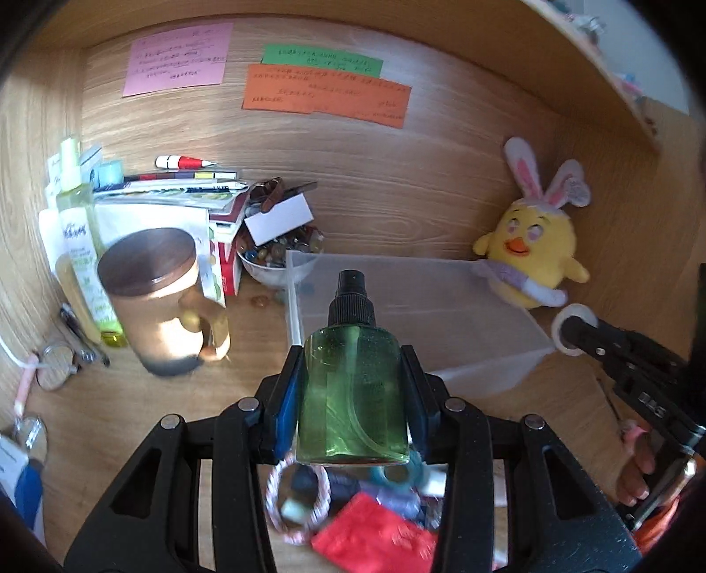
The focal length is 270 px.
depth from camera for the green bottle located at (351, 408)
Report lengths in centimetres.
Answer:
8.1 cm
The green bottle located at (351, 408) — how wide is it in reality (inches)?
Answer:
1.4 in
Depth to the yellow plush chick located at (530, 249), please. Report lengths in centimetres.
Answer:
33.6 cm
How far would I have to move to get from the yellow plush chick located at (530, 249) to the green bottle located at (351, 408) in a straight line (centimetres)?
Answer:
37.7 cm
